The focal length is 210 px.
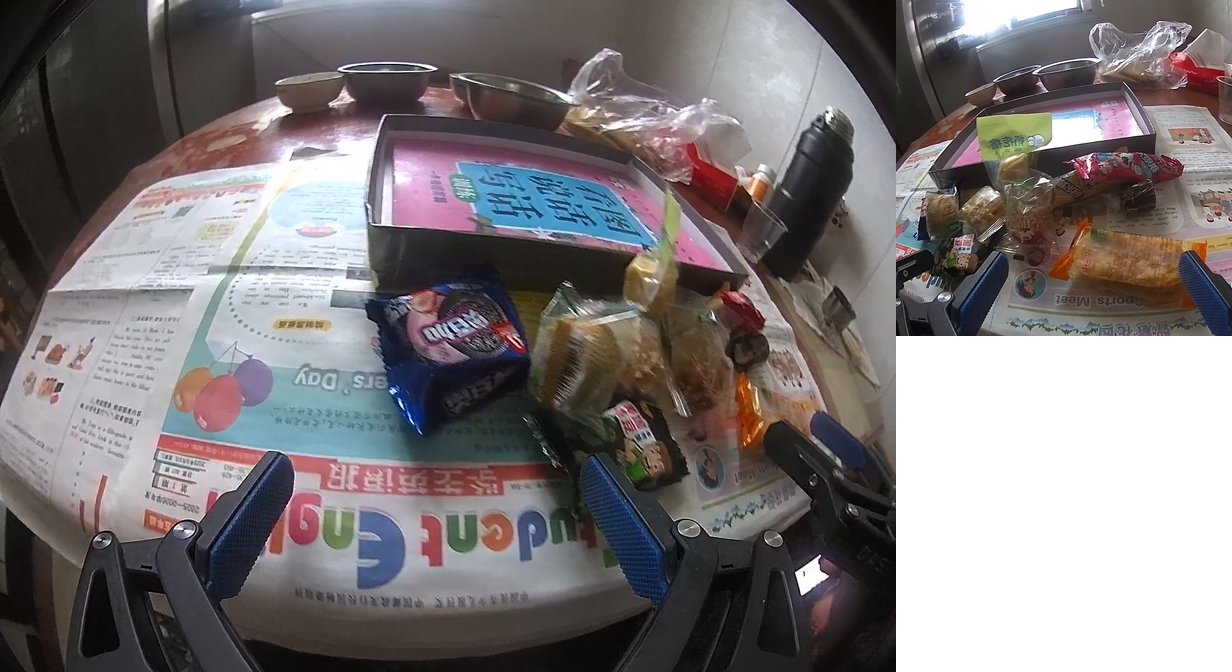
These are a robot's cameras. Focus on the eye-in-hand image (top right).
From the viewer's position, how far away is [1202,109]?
0.300 metres

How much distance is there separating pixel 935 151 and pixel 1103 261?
476 millimetres

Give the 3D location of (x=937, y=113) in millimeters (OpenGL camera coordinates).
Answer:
(-693, 314, -937)

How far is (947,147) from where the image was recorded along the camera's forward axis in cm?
30.5

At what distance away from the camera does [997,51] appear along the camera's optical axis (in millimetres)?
1278

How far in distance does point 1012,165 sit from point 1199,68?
0.467 metres

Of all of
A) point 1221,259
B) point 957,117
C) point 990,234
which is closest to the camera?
point 1221,259

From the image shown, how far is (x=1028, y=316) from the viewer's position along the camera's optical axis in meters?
0.119

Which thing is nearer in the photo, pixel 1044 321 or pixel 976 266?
pixel 1044 321

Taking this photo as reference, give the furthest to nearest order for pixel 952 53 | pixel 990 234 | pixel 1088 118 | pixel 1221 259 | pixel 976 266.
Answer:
1. pixel 952 53
2. pixel 1088 118
3. pixel 990 234
4. pixel 976 266
5. pixel 1221 259

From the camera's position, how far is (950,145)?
311 mm

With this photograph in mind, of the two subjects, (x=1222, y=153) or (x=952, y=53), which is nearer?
(x=1222, y=153)

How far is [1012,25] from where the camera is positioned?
122.9 centimetres

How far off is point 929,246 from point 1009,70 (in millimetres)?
1448

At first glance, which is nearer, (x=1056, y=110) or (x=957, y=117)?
(x=1056, y=110)

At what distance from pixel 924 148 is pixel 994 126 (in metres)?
0.461

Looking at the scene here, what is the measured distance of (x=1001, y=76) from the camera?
673mm

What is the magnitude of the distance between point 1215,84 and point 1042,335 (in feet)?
1.753

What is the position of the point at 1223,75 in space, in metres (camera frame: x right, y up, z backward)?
(0.340, 0.225, -0.321)

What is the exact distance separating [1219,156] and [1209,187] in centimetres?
6.5

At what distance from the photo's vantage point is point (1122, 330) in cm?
9.7

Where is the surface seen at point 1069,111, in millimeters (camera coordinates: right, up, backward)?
(8, 103, -363)

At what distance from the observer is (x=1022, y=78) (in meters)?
0.584
